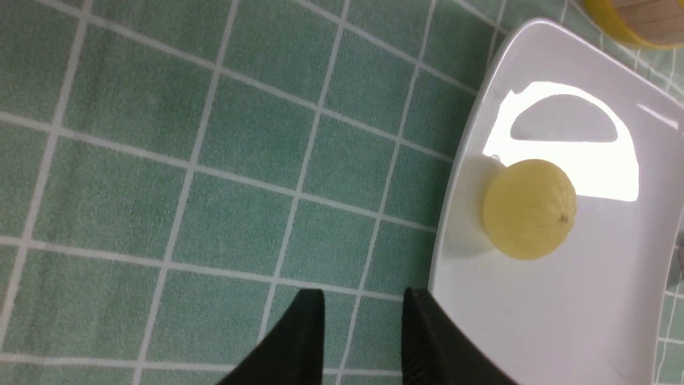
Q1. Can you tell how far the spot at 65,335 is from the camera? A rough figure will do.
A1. around 0.17 m

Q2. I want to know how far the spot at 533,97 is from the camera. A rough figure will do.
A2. around 0.28 m

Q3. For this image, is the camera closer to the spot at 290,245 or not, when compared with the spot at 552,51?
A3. yes

